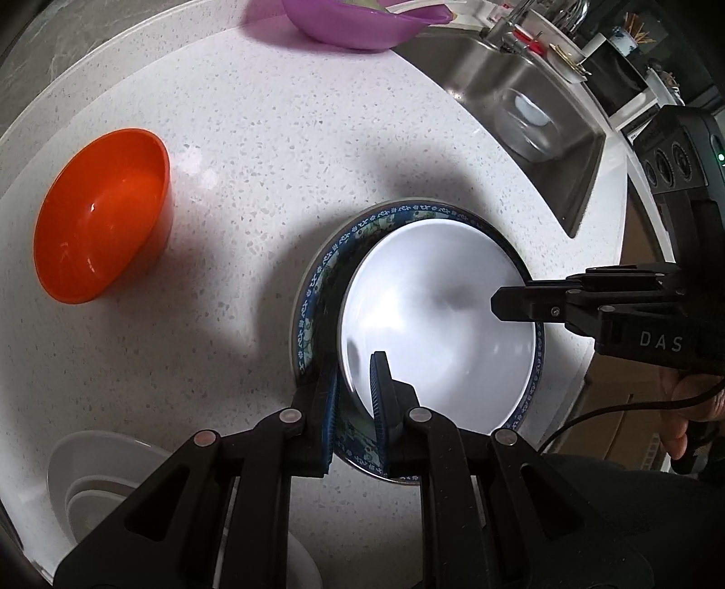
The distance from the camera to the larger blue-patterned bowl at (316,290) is 13 cm.
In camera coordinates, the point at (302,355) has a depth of 12 cm.
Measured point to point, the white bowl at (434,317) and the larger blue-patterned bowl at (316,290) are 7 cm apart.
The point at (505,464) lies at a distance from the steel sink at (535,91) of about 105 cm.
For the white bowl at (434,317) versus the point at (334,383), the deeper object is the white bowl at (434,317).
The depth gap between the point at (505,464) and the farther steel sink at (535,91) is 53 cm.
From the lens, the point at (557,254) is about 25 cm away.
